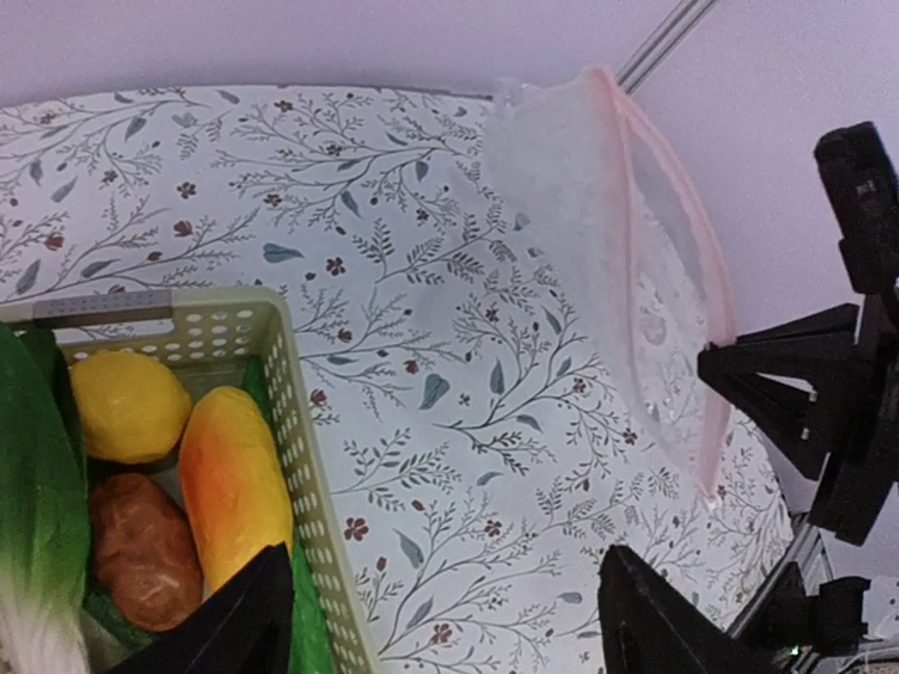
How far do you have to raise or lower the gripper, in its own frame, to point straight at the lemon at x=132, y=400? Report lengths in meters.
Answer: 0.039m down
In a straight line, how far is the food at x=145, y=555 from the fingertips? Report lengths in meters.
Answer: 0.184m
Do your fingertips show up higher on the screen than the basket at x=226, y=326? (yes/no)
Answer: no
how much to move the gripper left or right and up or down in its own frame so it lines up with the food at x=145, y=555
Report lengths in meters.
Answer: 0.148m to the left, then 0.093m down
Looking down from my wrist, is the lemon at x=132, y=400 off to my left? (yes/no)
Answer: yes
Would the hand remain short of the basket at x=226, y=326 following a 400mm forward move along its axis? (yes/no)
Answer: no
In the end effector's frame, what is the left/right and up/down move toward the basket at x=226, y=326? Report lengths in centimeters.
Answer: 12.7cm to the left, then 2.1cm down
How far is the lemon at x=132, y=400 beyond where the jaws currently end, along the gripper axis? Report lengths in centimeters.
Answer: 11.6cm
